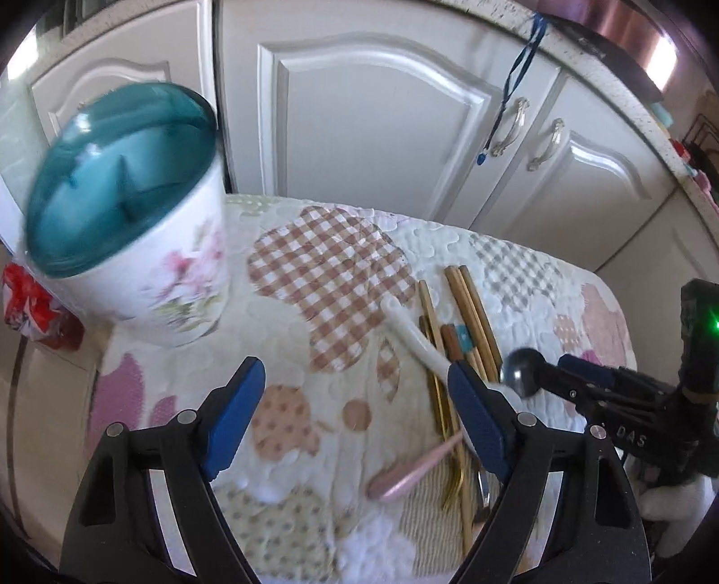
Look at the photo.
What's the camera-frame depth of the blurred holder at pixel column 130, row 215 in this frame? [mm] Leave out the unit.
104
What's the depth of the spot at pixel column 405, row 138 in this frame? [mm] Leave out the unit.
341
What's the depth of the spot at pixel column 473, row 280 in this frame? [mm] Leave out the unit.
236
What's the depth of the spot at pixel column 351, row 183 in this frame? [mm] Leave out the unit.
419
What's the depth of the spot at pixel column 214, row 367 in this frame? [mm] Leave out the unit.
163
